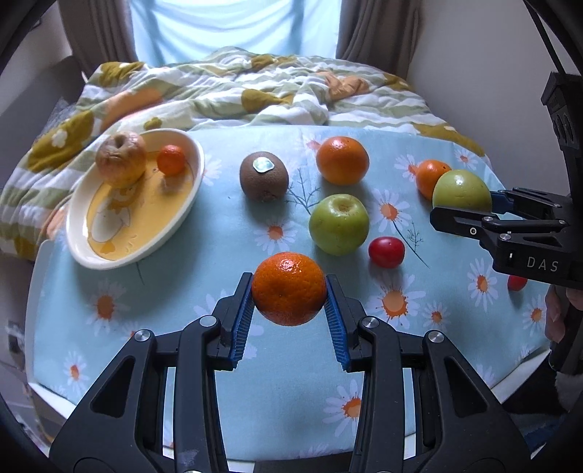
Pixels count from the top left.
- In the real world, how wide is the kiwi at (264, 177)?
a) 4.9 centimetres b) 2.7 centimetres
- a) 4.9 centimetres
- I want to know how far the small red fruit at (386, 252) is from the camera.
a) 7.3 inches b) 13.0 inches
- a) 7.3 inches
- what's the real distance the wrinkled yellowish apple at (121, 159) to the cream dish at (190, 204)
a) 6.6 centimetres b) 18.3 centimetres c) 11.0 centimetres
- c) 11.0 centimetres
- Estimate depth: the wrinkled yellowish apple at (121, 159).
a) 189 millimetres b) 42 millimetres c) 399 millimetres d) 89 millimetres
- a) 189 millimetres
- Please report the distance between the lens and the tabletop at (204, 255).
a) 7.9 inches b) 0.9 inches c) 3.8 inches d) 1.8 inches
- a) 7.9 inches
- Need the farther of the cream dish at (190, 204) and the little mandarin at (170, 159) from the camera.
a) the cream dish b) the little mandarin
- b) the little mandarin
